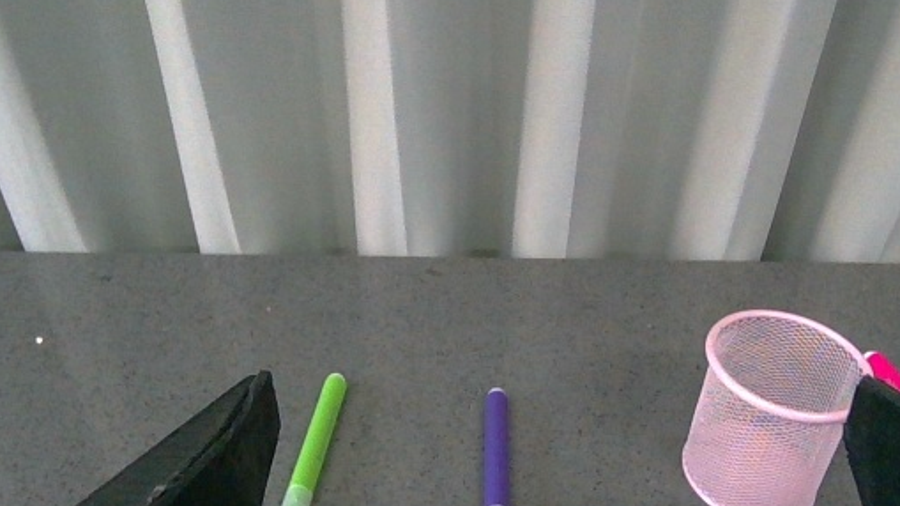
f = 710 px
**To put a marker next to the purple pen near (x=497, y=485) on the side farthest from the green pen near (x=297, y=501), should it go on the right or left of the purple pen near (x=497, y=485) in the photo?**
right

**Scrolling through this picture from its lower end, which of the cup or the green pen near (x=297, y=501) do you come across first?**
the green pen

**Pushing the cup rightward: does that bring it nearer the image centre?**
no

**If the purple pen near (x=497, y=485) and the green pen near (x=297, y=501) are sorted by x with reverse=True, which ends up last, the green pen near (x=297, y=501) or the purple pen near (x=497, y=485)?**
the green pen

